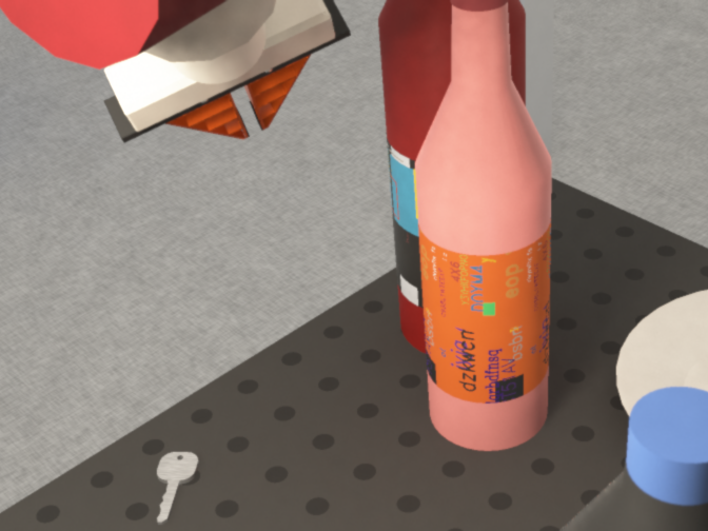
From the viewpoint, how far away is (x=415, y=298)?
817 millimetres

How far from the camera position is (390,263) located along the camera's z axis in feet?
6.463

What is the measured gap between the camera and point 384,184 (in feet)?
7.092

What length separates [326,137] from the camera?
2311 millimetres

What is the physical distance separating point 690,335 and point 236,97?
1.755m

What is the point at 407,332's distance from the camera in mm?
848

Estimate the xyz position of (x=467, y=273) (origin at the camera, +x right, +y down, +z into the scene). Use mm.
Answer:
(63, 4, 683)

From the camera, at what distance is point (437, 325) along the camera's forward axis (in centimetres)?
72.1

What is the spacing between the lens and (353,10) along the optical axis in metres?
2.760

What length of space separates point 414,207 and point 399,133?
2.00 inches

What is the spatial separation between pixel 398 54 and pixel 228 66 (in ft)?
0.617

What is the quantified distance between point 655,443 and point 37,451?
1469mm

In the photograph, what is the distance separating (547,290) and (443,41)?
156mm

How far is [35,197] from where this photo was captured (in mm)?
2219

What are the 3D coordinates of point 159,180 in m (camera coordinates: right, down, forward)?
(-0.351, -0.153, 2.232)

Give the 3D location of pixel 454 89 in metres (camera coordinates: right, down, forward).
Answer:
(0.053, -0.093, 0.648)

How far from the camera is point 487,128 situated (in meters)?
0.643
